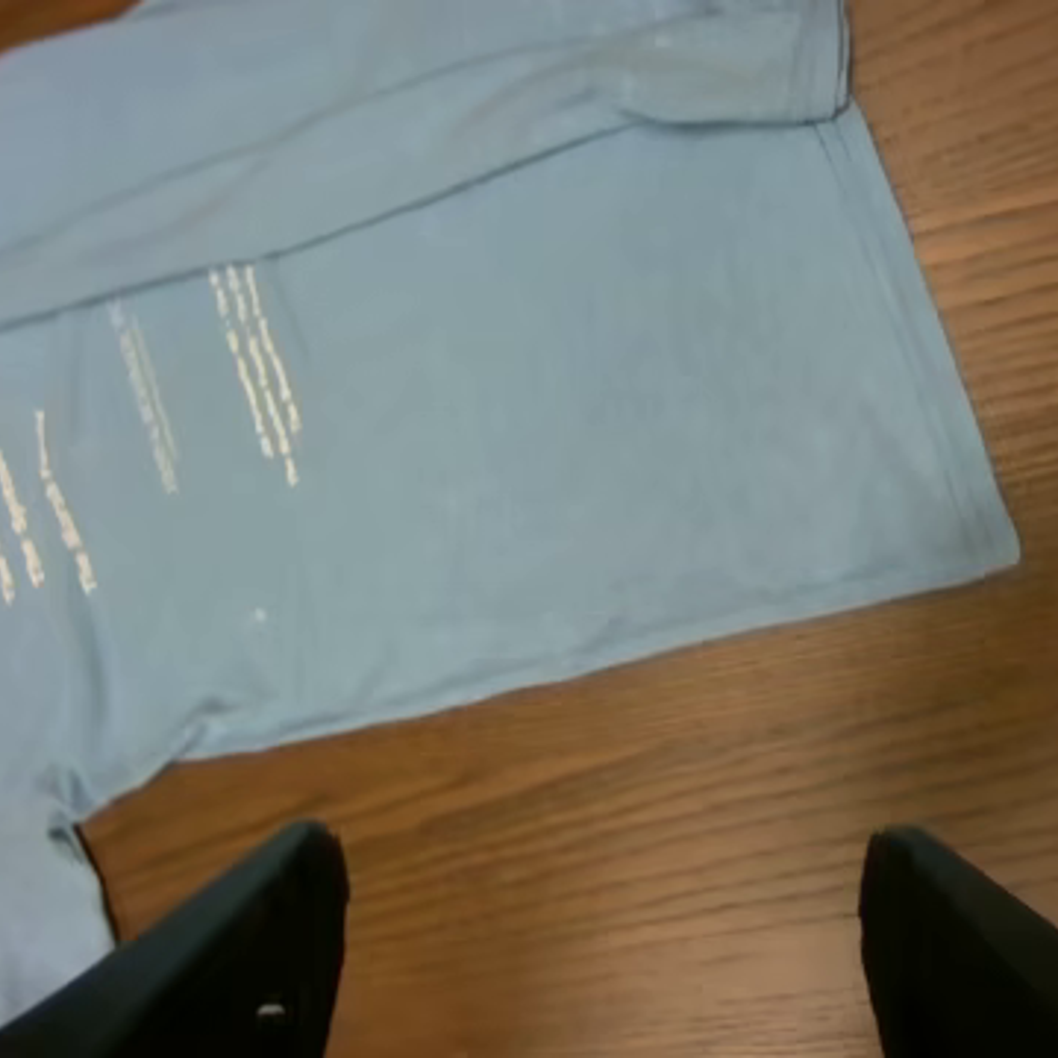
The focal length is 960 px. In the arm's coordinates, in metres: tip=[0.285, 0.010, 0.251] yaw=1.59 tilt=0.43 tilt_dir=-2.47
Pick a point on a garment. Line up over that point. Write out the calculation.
Garment: pixel (318, 377)
Spot straight below the gripper: (796, 561)
Error right in the picture ~ -0.197 m
Error up in the picture ~ 0.068 m
Picture right, in the arm's axes = (cos(yaw), sin(yaw)) = (cos(1.59), sin(1.59)) = (-0.019, 1.000)
Picture up, in the arm's axes = (-sin(yaw), cos(yaw)) = (-1.000, -0.019)
Move = error right * picture right + error up * picture up = -0.197 * (-0.019, 1.000) + 0.068 * (-1.000, -0.019) = (-0.064, -0.198) m
Target = tip + move = (0.285, 0.010) + (-0.064, -0.198) = (0.221, -0.188) m
Distance to move = sqrt((-0.064)**2 + (-0.198)**2) = 0.208 m
Lined up already (within 0.02 m)? 0.208 >= 0.02, so no
